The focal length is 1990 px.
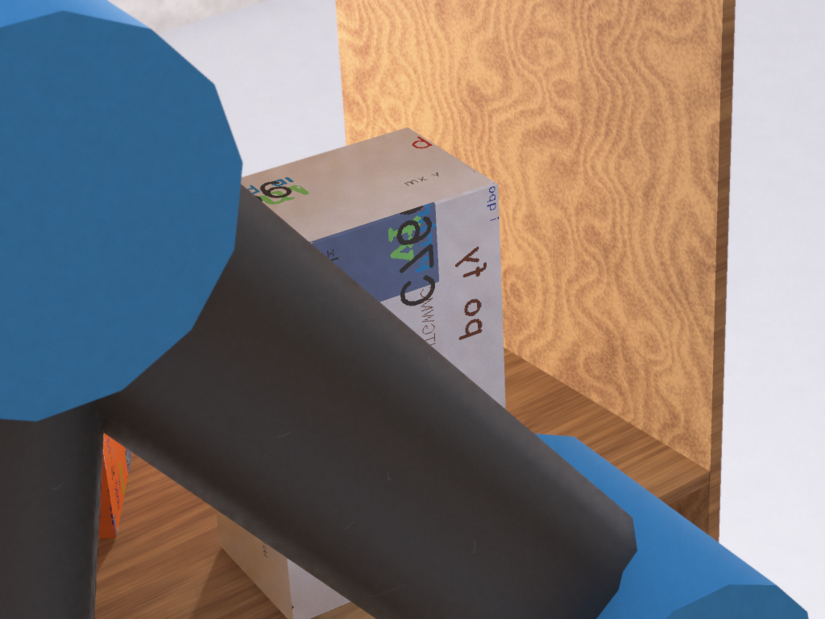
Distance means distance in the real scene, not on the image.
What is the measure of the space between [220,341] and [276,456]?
0.036 metres

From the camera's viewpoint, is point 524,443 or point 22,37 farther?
point 524,443

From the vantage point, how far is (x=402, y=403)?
468 mm

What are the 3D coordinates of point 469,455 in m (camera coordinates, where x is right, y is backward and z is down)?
(0.014, -0.485, 0.036)

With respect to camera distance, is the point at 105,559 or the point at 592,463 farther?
the point at 105,559

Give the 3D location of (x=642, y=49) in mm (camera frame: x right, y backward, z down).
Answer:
(86, -746, -97)

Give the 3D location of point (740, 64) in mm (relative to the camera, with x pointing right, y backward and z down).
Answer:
(698, -4237, -520)

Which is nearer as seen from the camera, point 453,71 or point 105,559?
point 105,559

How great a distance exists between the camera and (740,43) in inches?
170.74

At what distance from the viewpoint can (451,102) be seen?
0.862m

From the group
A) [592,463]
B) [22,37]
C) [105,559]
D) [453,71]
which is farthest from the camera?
[453,71]

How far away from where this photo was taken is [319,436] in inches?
17.82

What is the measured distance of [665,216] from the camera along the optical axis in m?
0.769

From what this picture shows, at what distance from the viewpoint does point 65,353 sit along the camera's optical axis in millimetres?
395

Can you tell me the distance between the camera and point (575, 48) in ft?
2.556

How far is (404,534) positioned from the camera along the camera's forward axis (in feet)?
1.574

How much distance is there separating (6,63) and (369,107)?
55.9 cm

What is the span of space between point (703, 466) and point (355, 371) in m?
0.374

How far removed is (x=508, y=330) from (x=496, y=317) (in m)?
0.167

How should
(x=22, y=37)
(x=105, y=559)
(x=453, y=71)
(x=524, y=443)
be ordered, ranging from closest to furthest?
(x=22, y=37), (x=524, y=443), (x=105, y=559), (x=453, y=71)

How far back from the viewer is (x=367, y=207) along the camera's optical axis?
68.2 centimetres

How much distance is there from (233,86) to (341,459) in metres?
3.868

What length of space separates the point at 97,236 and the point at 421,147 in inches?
13.47
